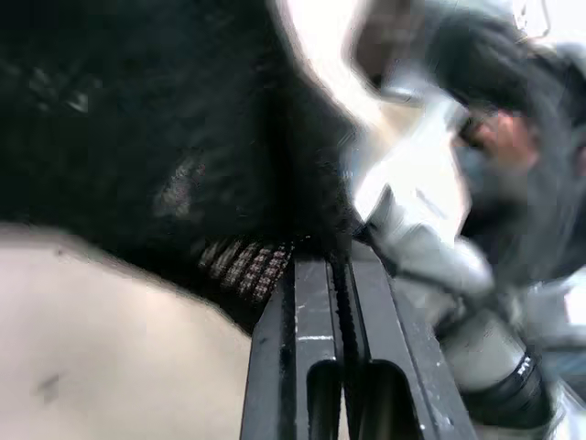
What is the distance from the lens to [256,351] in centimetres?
6.2

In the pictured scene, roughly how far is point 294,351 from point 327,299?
0.042ft

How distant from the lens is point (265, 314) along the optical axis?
6.8cm

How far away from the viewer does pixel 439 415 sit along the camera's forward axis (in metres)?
0.054

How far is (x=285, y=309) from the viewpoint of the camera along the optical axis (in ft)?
0.221

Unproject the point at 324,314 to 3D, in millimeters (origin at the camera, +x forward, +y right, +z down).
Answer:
(65, 6, 17)

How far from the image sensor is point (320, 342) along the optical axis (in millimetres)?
60

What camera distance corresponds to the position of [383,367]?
0.189 ft

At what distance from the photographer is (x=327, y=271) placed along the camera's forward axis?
7.5cm

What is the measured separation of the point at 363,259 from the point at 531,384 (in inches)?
7.20

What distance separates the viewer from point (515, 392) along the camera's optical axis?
190mm

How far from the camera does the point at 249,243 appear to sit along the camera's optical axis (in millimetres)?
97

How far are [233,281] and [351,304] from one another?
0.135 feet

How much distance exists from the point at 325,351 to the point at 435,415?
0.061 ft

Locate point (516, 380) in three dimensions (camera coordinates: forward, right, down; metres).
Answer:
(0.186, 0.116, 0.083)

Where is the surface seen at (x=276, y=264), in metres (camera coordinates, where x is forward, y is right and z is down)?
(0.098, -0.005, 0.012)

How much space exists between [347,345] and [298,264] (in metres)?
0.020
